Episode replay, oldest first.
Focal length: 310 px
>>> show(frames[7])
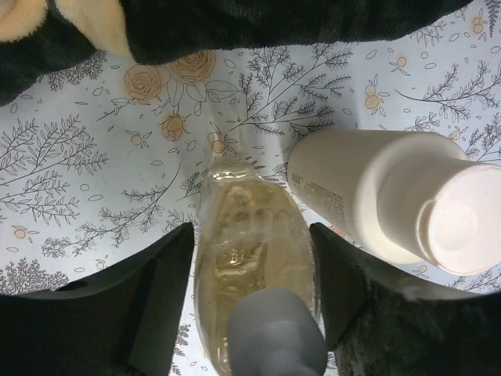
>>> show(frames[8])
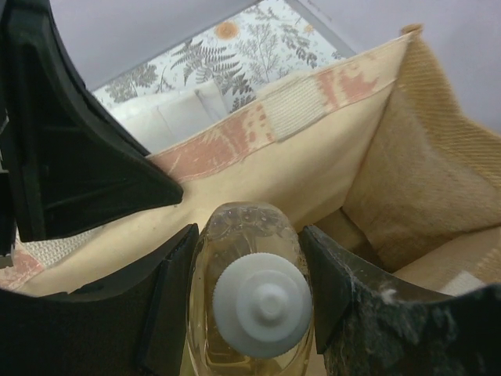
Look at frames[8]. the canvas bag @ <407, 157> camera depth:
21.6 centimeters
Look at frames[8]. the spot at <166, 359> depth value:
9.3 centimeters
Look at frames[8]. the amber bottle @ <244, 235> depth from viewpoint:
13.3 centimeters
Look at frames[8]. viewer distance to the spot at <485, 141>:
17.0 centimeters
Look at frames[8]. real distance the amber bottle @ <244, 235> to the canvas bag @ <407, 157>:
14.7 centimeters
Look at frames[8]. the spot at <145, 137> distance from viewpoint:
44.3 centimeters
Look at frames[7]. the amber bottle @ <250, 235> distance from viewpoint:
14.0 centimeters
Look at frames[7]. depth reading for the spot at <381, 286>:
7.4 centimeters
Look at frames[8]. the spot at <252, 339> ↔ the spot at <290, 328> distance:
1.2 centimeters
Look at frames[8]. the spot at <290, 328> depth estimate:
9.5 centimeters
